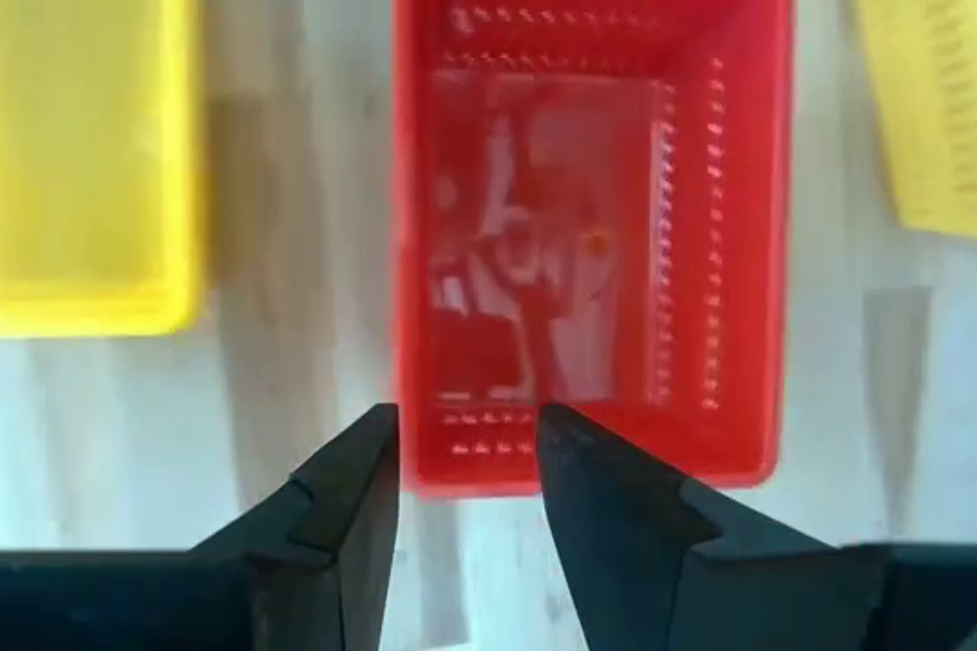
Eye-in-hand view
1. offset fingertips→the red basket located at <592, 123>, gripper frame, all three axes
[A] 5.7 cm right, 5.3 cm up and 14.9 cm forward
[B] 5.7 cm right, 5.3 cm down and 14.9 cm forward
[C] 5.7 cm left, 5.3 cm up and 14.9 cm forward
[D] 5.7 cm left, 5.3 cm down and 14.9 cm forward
A
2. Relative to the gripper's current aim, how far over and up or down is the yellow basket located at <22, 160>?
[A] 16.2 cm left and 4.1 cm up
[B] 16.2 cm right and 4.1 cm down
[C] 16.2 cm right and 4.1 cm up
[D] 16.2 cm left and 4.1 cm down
A
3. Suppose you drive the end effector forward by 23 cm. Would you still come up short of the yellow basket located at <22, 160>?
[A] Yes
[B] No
B
